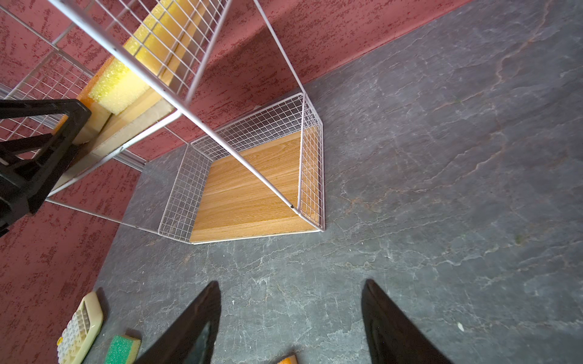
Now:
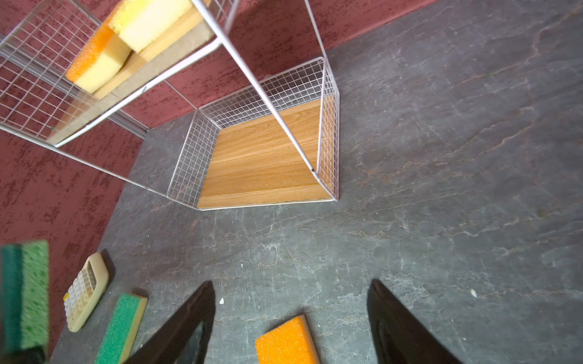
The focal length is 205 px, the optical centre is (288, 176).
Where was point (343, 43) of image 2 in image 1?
[325, 74]
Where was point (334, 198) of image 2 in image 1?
[320, 229]
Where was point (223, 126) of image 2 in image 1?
[215, 158]
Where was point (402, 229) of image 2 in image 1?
[387, 259]
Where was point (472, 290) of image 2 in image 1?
[459, 324]
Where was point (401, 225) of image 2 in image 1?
[386, 255]
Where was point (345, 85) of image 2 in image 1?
[328, 115]
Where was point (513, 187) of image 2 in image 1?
[491, 213]
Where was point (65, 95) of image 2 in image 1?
hidden
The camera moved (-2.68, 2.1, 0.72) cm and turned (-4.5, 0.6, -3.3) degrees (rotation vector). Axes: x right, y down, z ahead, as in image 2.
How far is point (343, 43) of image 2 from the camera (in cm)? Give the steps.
Same point in image 1: (325, 74)
Lens distortion: small, but non-square pixels can throw off triangulation
Estimated depth ≈ 43.4 cm
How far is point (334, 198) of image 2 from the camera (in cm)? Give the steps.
Same point in image 1: (320, 229)
Lens distortion: small
With the camera's turn undone = (320, 229) rotated by (4.5, -0.6, 3.3) degrees = (315, 214)
Parallax in x = 315 − 334 = -19 px
Pixels from centre = 315 − 288 = 27 px
Depth = (focal length × move right − pixels from centre × move ahead) / parallax = (205 × (-2.68) − 27 × 0.72) / (-19) = (-549.4 − 19.44) / (-19) = -568.84 / (-19) = 29.9 cm
